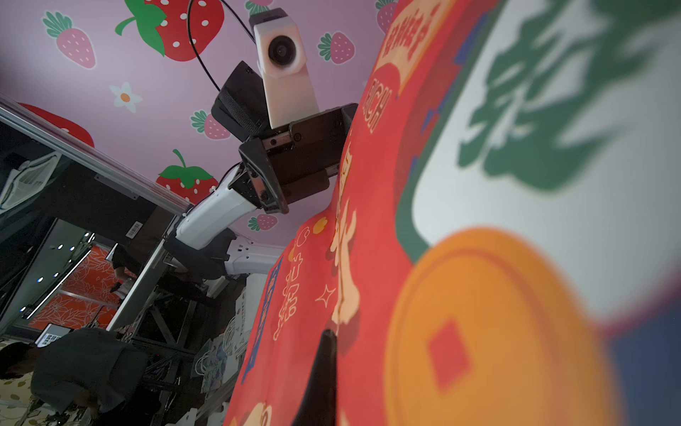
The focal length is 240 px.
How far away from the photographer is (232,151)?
680mm

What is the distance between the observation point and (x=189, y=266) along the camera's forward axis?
0.442 m

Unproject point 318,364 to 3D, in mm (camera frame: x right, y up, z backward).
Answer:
(-6, -45, -74)

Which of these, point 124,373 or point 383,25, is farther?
point 124,373

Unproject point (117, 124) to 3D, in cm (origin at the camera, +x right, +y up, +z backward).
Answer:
(-54.5, 19.5, -59.2)

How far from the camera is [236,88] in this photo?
10.30 inches

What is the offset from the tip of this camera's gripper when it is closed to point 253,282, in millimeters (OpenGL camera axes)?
(-329, -219, -844)

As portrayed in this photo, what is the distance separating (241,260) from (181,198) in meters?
0.380

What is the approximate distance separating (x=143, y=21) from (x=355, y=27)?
18.81 inches

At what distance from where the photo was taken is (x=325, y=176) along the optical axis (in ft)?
0.800

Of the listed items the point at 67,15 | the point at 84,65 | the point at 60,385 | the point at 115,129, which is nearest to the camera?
the point at 67,15

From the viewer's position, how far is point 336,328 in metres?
0.102

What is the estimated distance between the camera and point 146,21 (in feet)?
1.693

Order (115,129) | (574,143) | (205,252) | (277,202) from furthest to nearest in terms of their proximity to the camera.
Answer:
(115,129) → (205,252) → (277,202) → (574,143)

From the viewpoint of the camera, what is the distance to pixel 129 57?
0.538 meters

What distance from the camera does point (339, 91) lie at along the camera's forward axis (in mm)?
669

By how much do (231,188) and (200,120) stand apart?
40.0 centimetres

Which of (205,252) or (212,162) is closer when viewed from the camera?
(205,252)

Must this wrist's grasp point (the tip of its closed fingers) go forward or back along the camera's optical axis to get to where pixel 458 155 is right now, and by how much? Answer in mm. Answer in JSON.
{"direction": "back", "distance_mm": 41}

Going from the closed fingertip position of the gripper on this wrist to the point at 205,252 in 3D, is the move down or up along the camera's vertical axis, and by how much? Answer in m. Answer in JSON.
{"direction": "down", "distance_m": 0.025}

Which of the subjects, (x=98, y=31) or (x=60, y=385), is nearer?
(x=98, y=31)

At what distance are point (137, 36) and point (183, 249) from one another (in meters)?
0.463

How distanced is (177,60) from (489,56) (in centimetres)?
71.2

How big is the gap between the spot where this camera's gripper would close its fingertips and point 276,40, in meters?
0.191

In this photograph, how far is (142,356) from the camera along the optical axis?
1.991 metres

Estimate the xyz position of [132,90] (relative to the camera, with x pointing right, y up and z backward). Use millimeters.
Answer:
(-485, 263, -566)

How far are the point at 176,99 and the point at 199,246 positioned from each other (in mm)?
386
